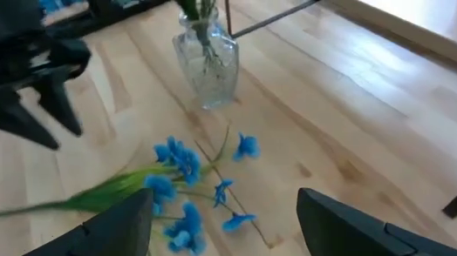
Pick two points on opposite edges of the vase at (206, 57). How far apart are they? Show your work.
Physical size ~ 7.3 cm
Edge pixels: (180, 66), (237, 47)
Size in pixels = sqrt((237 - 180)**2 + (66 - 47)**2) = 60 px
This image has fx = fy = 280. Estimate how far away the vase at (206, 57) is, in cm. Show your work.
Depth = focal length * physical size / size in pixels = 280 * 7.3 / 60 = 34.1 cm
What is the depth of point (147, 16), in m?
0.60
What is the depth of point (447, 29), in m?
0.20
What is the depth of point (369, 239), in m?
0.07
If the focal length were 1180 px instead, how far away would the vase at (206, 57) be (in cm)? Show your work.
Depth = focal length * physical size / size in pixels = 1180 * 7.3 / 60 = 143.6 cm
